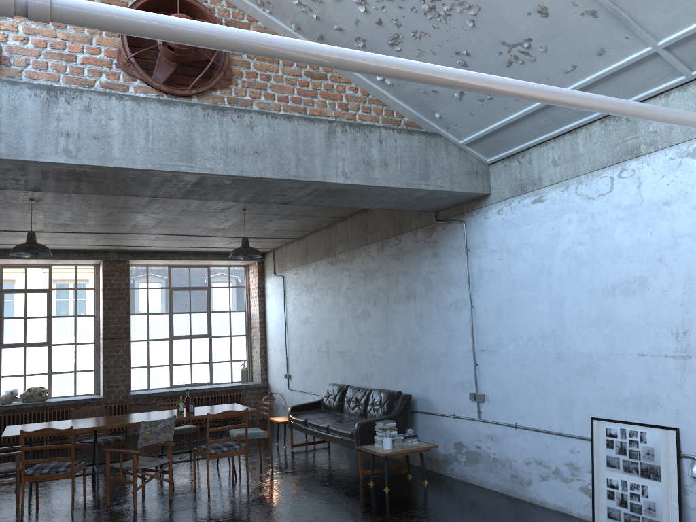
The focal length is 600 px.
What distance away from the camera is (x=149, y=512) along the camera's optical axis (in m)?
6.78

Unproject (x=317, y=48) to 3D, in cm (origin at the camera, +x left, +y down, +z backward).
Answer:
(13, -91, -257)

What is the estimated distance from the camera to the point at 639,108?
3472mm

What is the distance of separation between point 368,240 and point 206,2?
15.6 ft

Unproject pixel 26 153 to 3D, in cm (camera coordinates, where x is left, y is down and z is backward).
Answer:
(263, -88, -492)

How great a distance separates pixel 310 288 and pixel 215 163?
6432mm

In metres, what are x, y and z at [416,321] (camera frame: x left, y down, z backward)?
(-0.96, 0.85, -8.47)

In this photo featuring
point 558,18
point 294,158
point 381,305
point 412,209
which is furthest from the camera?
point 381,305

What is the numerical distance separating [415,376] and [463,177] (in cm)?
304

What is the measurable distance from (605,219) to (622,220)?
7.7 inches

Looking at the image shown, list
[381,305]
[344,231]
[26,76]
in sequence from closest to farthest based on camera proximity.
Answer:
[26,76] → [381,305] → [344,231]

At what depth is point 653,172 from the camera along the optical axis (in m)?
5.17

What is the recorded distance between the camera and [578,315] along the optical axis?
5.88m

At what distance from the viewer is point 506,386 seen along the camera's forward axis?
22.3ft

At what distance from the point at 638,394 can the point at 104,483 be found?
6.92 metres

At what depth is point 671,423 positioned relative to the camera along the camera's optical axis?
500cm

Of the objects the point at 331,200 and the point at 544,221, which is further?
the point at 331,200

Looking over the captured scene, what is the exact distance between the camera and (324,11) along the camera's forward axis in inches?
223

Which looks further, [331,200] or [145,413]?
[145,413]

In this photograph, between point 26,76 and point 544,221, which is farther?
point 544,221

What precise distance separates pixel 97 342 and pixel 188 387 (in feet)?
7.42

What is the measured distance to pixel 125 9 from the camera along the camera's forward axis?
2.23 meters

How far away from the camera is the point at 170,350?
14.0 m
